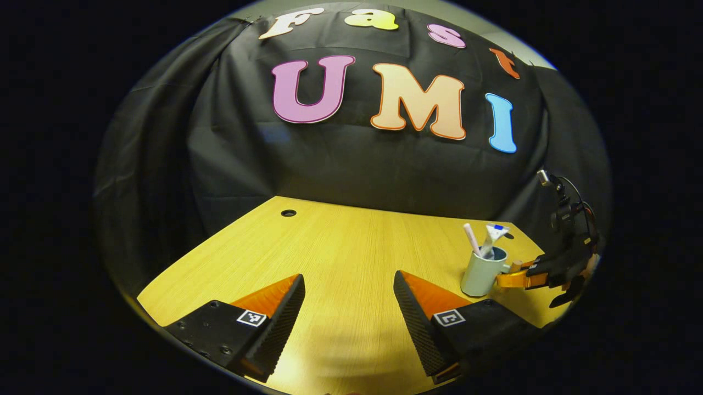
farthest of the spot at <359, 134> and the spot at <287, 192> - the spot at <287, 192>
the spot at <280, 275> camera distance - 12 inches
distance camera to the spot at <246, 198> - 23 inches
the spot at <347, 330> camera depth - 8 inches
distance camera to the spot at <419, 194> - 23 inches
